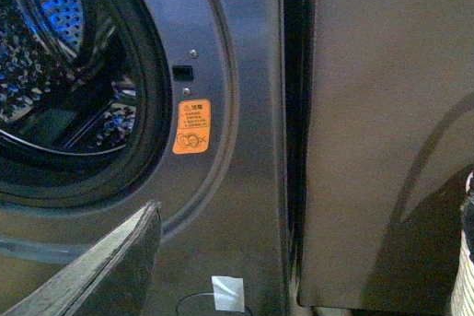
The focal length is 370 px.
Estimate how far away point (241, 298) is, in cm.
48.1
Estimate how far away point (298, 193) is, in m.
0.429
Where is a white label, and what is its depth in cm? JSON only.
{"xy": [228, 289], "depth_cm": 47.4}
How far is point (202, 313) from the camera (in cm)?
50.9
